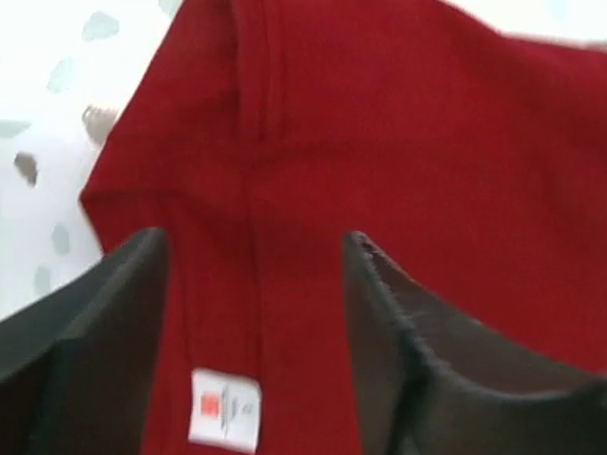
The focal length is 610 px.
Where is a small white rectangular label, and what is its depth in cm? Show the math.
Location: (225, 419)
Endpoints: (223, 446), (227, 376)
Apparent size = √((227 − 223)² + (446 − 376)²) = 70 px
Physical size ≈ 2.6 cm
Distance = focal length × physical size / apparent size = 610 × 2.6 / 70 = 22.7 cm
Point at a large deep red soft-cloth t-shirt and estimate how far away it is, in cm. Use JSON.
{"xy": [577, 193], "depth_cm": 21.6}
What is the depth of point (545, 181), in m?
0.22
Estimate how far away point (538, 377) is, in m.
0.06
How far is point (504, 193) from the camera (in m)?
0.22
